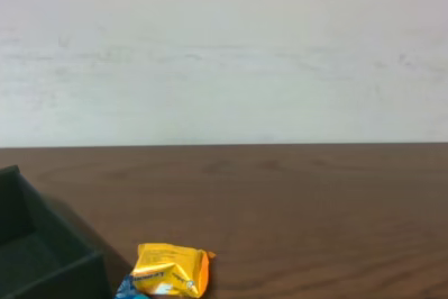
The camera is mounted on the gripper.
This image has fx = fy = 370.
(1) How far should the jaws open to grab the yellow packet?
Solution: 4.1 centimeters.
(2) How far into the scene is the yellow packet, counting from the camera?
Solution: 30.8 centimeters.
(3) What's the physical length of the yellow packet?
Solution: 6.2 centimeters.
